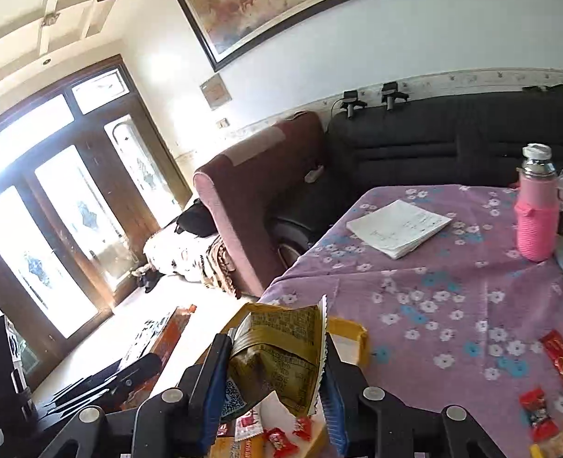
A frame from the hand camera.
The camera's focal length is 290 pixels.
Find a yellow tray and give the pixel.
(349, 336)
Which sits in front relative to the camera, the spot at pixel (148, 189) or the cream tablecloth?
Cream tablecloth not visible
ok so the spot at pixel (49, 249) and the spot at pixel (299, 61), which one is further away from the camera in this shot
The spot at pixel (49, 249)
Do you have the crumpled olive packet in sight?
Yep
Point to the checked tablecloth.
Not in frame
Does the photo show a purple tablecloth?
Yep
